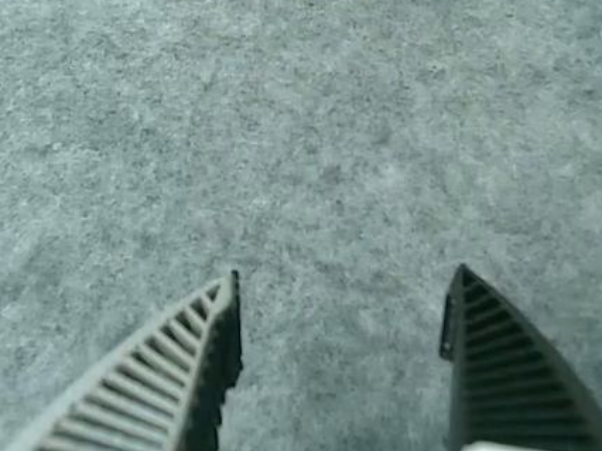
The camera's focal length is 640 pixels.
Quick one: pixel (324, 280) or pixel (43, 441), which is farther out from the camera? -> I think pixel (324, 280).
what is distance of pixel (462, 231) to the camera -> About 0.183 metres.
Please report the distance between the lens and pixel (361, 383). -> The depth is 0.166 metres.
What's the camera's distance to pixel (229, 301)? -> Looks like 0.120 metres.
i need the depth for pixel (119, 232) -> The depth is 0.187 metres.
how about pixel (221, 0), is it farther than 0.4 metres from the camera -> No.
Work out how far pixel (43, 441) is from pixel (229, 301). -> 0.042 metres or so.
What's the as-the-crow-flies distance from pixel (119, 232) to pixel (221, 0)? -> ~0.093 metres
